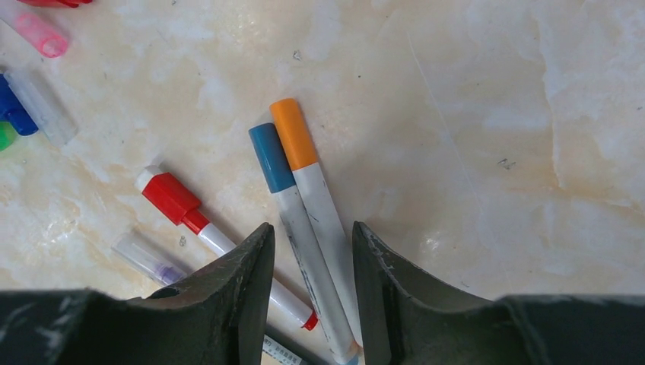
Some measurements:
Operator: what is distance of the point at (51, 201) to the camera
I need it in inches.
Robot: 7.2 in or so.
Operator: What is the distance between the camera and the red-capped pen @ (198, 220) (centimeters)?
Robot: About 15.8 cm.
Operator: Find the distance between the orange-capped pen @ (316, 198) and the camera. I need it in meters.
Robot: About 0.146 m.
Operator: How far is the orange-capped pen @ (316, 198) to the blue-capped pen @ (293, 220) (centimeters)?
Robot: It comes to 1.5 cm.
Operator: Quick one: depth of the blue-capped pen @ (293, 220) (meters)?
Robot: Looks like 0.149 m.
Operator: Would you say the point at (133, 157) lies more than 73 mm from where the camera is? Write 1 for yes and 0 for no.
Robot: 1
